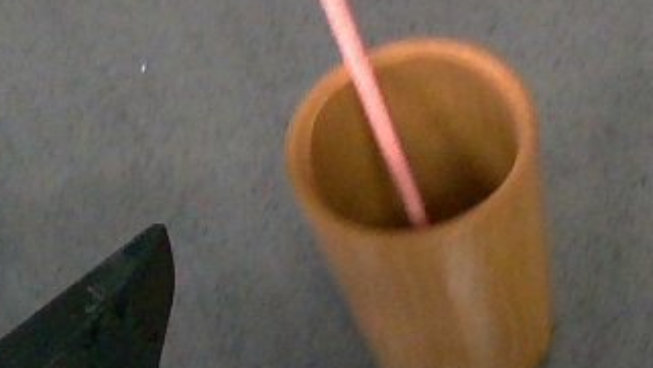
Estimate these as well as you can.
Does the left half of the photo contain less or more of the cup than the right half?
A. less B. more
A
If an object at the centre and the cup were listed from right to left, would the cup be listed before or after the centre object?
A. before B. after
A
